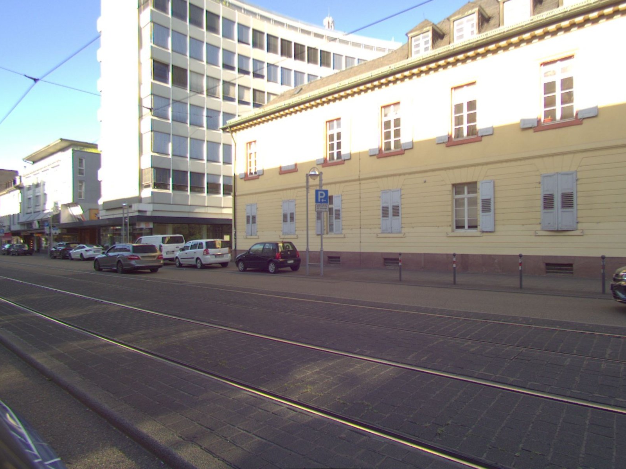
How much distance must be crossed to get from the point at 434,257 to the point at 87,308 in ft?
42.7

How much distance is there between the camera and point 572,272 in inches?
528

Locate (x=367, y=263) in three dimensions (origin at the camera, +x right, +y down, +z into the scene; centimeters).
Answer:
(269, 138, 1923)

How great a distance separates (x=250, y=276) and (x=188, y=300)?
8.28 m

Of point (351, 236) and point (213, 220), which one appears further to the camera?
point (213, 220)

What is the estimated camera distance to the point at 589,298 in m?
9.34

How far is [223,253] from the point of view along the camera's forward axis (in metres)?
22.2

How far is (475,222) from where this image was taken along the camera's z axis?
53.2 feet

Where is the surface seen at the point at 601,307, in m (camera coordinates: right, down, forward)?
(6.14, 1.51, 8.05)

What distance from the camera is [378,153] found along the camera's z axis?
18.8 meters

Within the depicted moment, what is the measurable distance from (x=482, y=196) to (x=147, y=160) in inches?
1197

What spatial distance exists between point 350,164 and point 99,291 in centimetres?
1270

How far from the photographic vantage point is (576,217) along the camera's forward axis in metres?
13.2

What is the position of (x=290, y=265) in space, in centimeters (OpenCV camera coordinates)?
(-99, 141, 1800)

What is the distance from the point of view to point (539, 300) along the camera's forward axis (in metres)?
9.20

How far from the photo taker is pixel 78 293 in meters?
11.3

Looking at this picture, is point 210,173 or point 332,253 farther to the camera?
point 210,173

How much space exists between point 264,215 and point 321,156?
568 centimetres

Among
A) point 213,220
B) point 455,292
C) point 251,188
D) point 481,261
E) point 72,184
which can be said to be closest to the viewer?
point 455,292

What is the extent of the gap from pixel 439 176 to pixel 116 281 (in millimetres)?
13625

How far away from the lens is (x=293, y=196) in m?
22.8

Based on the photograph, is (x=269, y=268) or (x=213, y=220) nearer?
(x=269, y=268)

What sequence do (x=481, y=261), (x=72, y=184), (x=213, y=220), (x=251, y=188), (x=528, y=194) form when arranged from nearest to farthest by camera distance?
(x=528, y=194) < (x=481, y=261) < (x=251, y=188) < (x=213, y=220) < (x=72, y=184)
